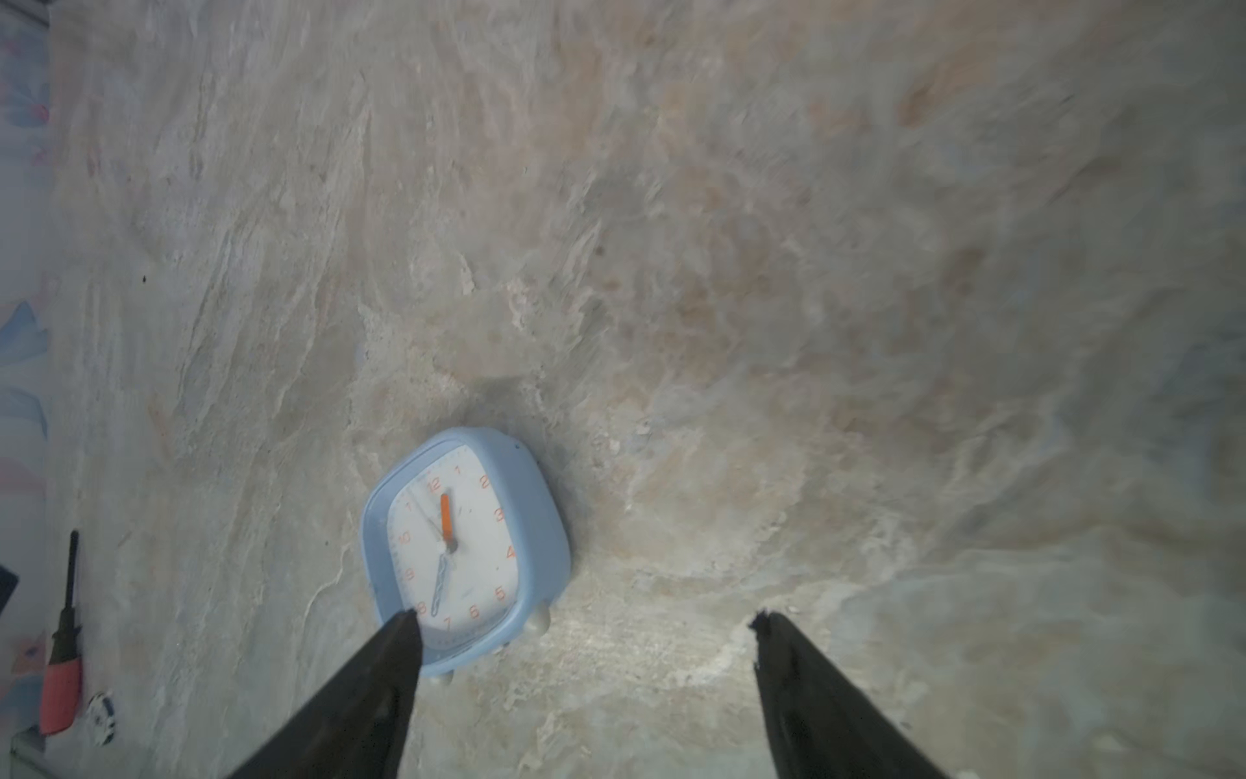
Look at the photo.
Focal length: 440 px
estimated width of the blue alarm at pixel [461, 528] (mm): 98
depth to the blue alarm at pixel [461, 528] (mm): 206
